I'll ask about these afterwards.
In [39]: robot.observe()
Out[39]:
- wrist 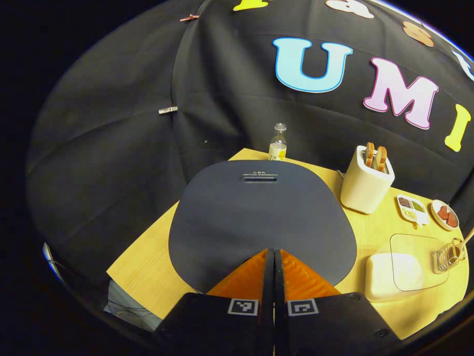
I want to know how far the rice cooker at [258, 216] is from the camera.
around 19.0 cm
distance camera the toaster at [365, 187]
around 35.5 cm
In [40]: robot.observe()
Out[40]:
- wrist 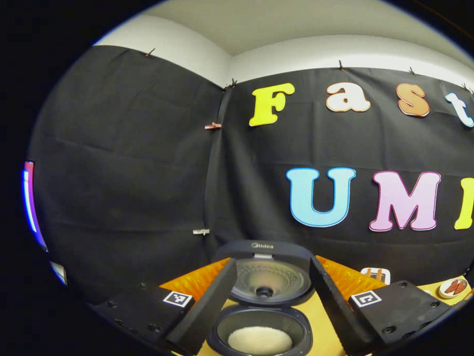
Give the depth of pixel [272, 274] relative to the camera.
around 26.8 cm
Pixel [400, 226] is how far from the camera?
around 41.2 cm
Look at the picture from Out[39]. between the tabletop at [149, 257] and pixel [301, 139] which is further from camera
pixel [301, 139]
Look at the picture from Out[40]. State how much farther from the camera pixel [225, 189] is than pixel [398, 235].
around 58.7 cm
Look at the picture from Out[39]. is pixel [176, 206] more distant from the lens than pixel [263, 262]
yes
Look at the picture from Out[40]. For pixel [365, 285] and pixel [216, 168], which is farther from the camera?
pixel [216, 168]
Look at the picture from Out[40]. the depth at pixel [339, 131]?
around 65.7 cm
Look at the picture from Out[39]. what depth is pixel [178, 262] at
around 15.4 cm
